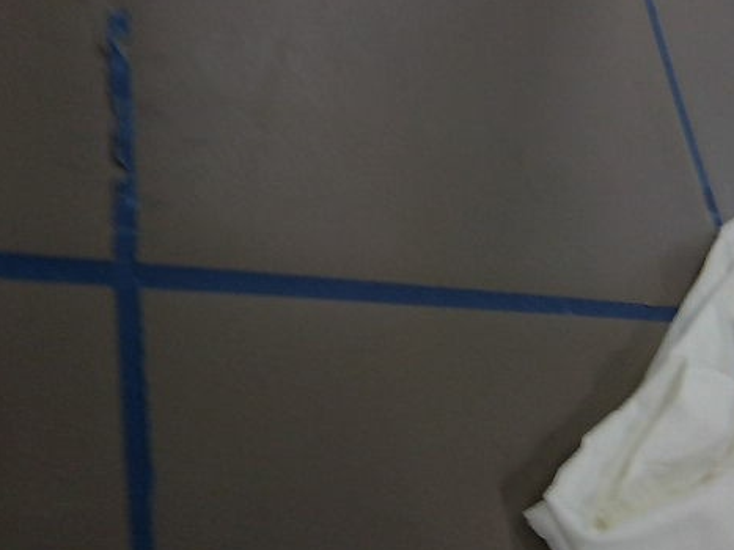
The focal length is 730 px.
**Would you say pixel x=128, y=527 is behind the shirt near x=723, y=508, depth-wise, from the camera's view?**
No

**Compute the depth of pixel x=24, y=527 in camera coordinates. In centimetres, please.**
Approx. 25.0 centimetres

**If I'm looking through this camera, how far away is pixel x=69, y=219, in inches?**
Approx. 11.8 inches

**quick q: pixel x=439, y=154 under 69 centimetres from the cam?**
Yes

